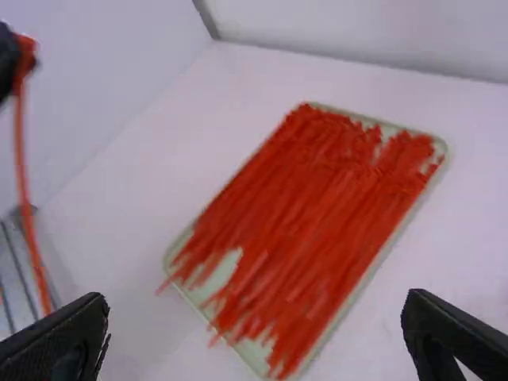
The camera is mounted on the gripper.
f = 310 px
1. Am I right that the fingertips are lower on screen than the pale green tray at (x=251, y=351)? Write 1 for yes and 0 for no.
0
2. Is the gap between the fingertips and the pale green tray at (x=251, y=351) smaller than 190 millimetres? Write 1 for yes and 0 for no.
0
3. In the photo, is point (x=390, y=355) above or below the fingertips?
below
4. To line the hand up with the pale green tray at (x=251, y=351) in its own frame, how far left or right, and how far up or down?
left 6 millimetres / down 249 millimetres
